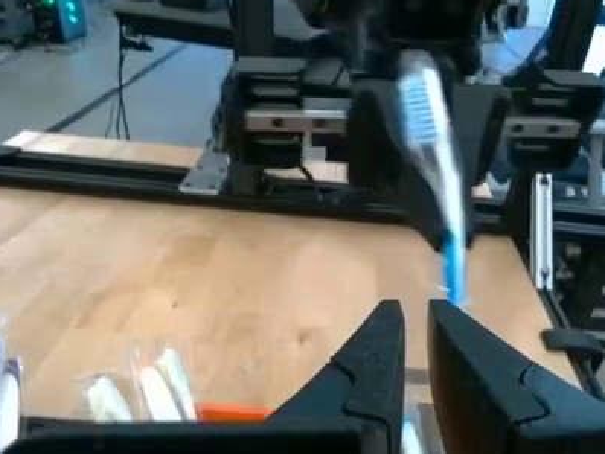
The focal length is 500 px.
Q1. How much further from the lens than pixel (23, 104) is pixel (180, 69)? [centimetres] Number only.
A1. 85.8

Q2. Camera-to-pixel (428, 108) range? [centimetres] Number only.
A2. 20.4

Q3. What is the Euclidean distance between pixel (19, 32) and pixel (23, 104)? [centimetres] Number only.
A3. 146.8

